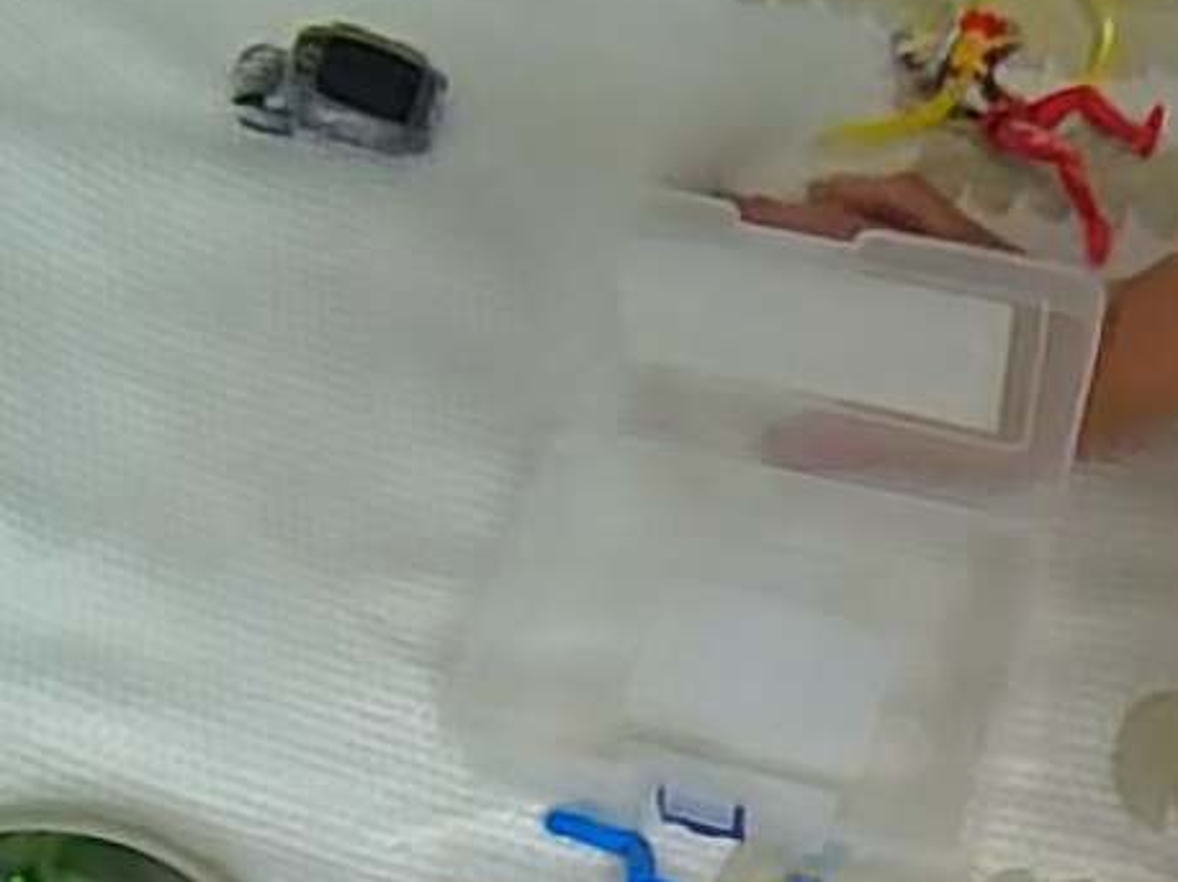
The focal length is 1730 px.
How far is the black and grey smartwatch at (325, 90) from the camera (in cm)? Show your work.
Edges: (233, 68), (444, 102)
Real size ≈ 8.0 cm
Apparent size = √((444 - 233)² + (102 - 68)²) = 214 px
Distance from the camera = focal length × real size / apparent size = 1730 × 8.0 / 214 = 64.7 cm
